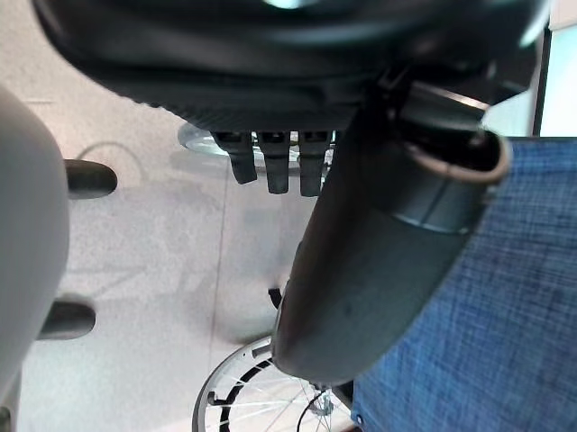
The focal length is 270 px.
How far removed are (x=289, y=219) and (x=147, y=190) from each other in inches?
12.93

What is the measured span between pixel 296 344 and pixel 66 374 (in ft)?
2.38

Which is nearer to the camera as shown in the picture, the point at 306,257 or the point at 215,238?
the point at 306,257

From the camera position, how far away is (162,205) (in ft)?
1.90

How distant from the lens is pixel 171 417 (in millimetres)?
666

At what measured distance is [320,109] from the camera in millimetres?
69

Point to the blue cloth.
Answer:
[505, 306]

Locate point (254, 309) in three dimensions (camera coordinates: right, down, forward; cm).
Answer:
(-12.2, 21.9, 71.9)

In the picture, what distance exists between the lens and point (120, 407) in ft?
1.99

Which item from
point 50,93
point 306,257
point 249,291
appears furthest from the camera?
point 249,291

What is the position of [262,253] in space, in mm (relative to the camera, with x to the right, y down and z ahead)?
(-98, 70, 699)

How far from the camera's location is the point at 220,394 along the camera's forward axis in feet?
2.07

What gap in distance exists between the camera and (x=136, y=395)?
61.9 centimetres

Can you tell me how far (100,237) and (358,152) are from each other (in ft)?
2.08

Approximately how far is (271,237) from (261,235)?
0.03m

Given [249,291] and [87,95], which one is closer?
[87,95]

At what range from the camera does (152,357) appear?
62.2 cm

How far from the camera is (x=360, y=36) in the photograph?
0.05 m
